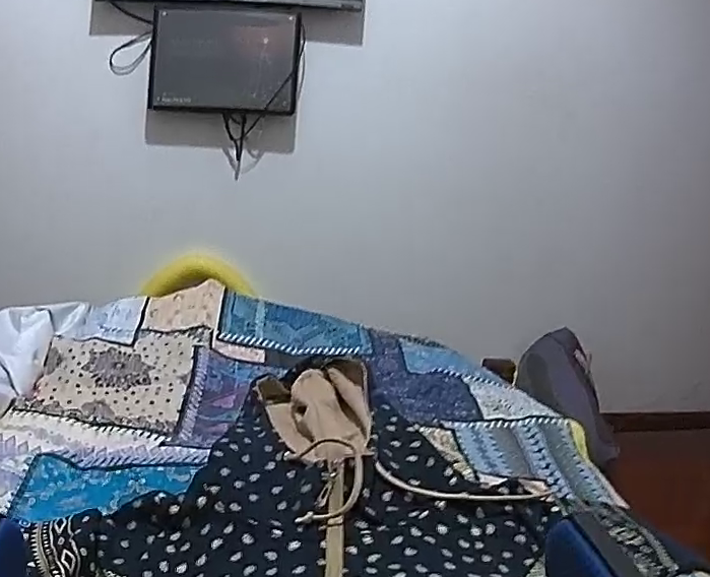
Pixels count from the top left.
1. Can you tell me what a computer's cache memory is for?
It keeps frequently used data close to the processor so it can be reached faster.
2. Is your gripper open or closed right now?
It looks open.
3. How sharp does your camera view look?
The view is rather soft and grainy, with fine details smeared.
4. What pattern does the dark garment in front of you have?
It is covered in small, pale, teardrop-like spots on a dark navy background.
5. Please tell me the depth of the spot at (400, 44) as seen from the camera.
1.70m
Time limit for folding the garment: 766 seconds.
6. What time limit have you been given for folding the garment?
The time limit for folding the garment is 766 seconds.
